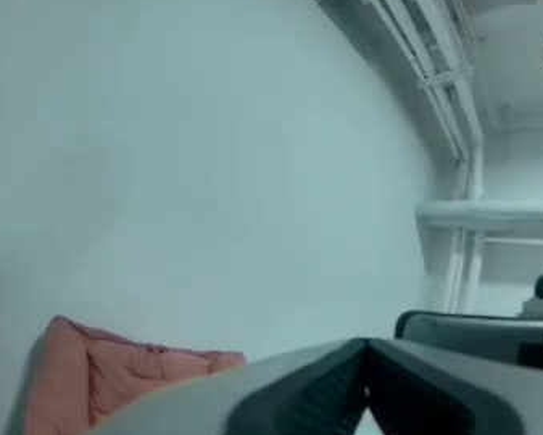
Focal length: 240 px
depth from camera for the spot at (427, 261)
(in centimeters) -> The depth is 197.9 centimeters.
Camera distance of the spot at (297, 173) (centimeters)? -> Around 117.0 centimeters.
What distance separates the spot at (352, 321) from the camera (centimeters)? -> Close to 138.2 centimeters.
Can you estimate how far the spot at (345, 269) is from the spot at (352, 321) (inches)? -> Close to 14.0 inches.
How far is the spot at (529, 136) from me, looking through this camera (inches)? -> 53.4 inches.
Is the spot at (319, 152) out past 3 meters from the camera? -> no
